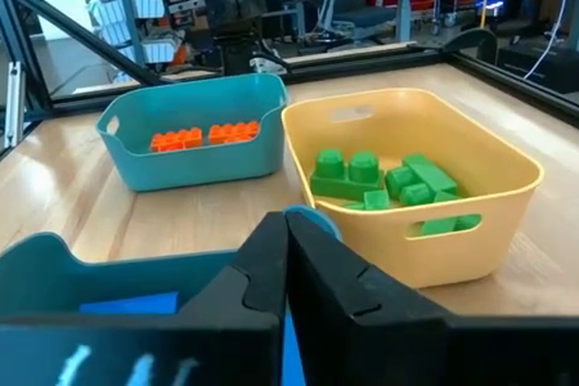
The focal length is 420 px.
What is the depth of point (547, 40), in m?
3.050
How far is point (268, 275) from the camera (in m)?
0.069
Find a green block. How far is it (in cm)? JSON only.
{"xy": [416, 193], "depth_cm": 33.2}
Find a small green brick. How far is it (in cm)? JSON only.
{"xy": [376, 198], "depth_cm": 32.1}
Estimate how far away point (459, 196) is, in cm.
32.8
